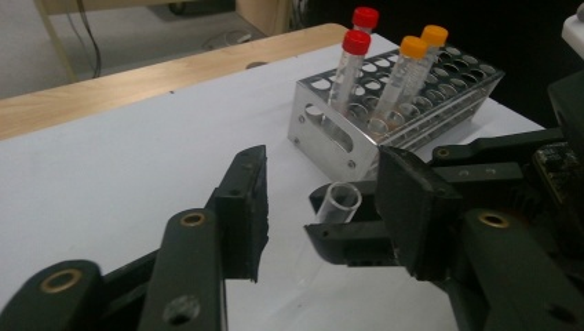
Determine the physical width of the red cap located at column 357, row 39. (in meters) Probably around 0.020 meters.
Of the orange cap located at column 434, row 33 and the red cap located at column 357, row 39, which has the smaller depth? I'd say the red cap.
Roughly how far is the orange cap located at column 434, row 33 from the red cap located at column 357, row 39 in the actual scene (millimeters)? That's roughly 92 millimeters.
